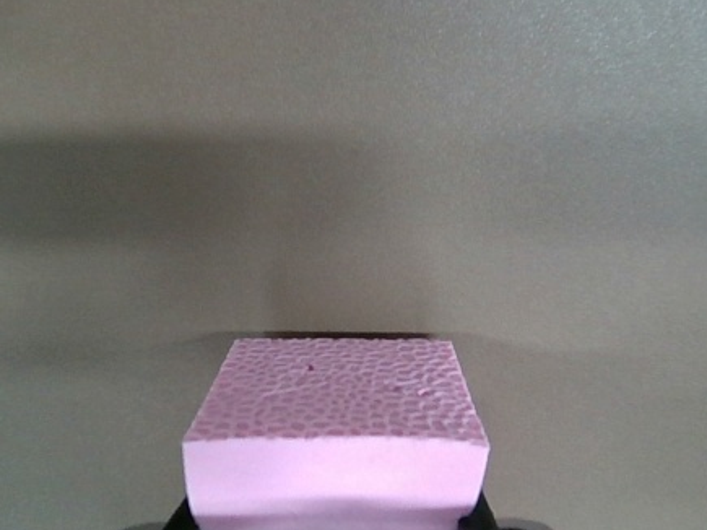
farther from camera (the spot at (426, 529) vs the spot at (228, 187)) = The spot at (228, 187).
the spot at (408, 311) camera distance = 18.4 cm.
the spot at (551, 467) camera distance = 19.6 cm.
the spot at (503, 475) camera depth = 19.8 cm.
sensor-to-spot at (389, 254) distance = 18.0 cm.
